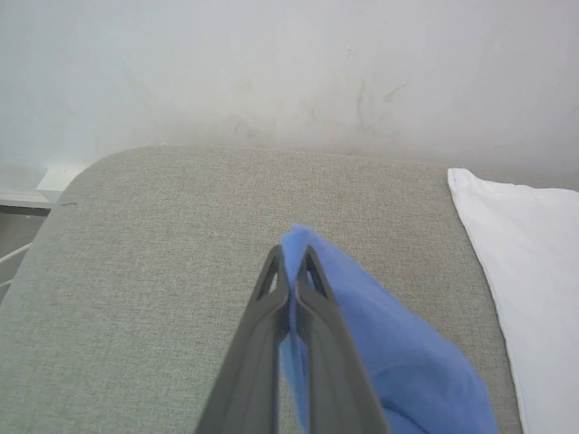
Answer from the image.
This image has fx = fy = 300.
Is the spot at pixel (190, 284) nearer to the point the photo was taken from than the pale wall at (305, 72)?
yes
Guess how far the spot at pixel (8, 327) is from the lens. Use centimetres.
The camera depth at the spot at pixel (8, 327) is 20.4 cm.
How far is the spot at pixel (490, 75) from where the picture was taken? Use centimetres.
Relative to the camera, the spot at pixel (490, 75) sits at a depth of 29.6 cm.
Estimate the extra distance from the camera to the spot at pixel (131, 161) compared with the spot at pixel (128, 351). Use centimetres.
Relative to the camera, the spot at pixel (131, 161) is deeper than the spot at pixel (128, 351) by 10.9 cm.
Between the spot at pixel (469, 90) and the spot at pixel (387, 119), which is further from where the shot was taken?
As for the spot at pixel (387, 119) and the spot at pixel (469, 90), the farther away is the spot at pixel (387, 119).
